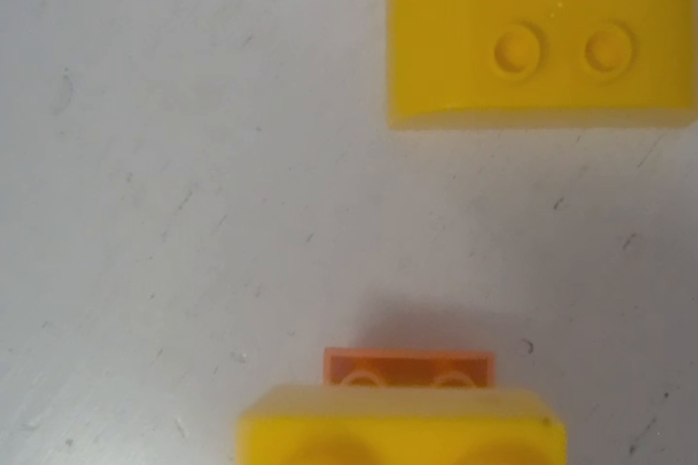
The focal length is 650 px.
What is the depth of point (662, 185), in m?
0.130
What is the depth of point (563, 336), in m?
0.131
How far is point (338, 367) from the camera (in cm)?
12.7
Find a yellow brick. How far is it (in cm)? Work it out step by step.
Position in the image: (544, 19)
Endpoints: (388, 25), (696, 22)
Size in the image = sqrt((696 - 388)^2 + (25 - 22)^2) = 308 px
True size: about 5.6 cm
Depth = focal length * true size / size in the image = 650 * 5.6 / 308 = 11.8 cm
